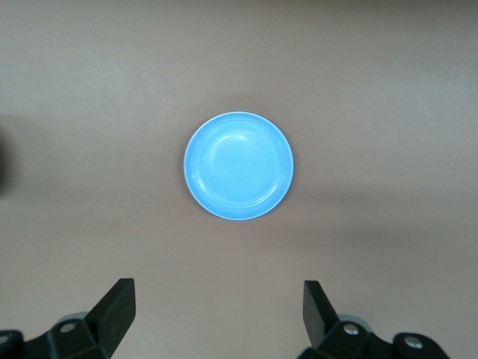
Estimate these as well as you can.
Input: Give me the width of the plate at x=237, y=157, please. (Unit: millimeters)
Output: Around 201 millimeters, I'd say.
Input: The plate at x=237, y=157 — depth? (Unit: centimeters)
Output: 54.5 centimeters or so.
